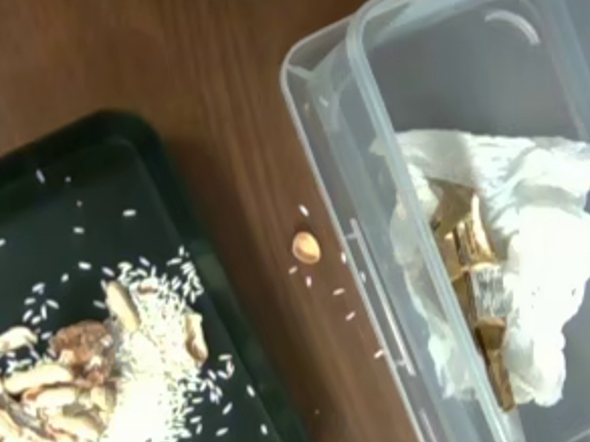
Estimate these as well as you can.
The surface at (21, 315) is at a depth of 34.8 centimeters.
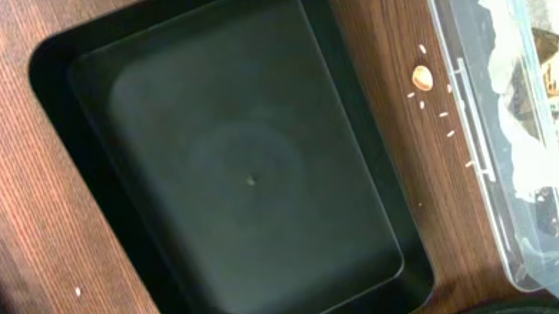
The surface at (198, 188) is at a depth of 35.0 centimeters.
